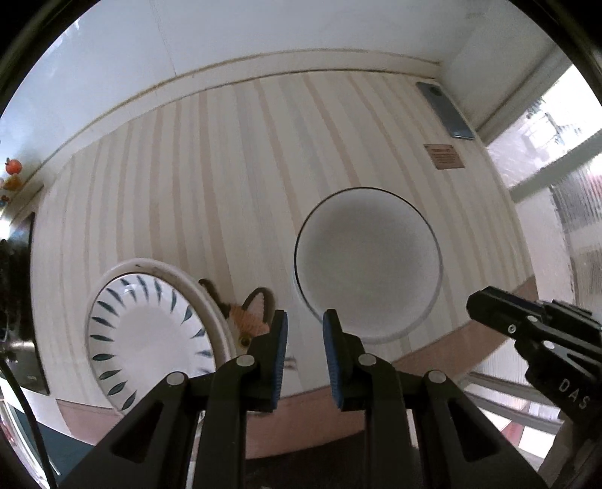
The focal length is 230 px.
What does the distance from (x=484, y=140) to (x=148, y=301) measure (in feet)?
2.39

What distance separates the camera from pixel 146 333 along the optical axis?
220 mm

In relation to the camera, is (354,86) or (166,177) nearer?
(166,177)

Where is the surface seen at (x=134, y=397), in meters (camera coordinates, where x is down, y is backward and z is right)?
(0.186, -0.195, -0.222)

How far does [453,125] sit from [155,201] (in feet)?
1.73

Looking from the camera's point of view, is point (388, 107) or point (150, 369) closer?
point (150, 369)

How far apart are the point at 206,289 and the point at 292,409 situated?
0.17m

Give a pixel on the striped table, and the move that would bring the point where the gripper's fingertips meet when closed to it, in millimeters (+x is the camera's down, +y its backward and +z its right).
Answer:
(233, 158), offset (-162, -143, -92)

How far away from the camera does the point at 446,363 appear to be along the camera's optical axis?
0.775ft

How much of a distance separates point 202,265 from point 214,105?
0.26 m

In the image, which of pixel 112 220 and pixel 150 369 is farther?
pixel 112 220

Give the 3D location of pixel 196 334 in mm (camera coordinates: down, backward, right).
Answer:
(80, -202, -107)

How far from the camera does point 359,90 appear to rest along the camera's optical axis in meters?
0.32

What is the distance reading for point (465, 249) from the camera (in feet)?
0.90

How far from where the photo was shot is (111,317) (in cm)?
21.0

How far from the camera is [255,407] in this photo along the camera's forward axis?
0.204 ft

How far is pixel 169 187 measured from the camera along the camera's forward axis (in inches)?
10.20

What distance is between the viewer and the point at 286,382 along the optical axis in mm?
224
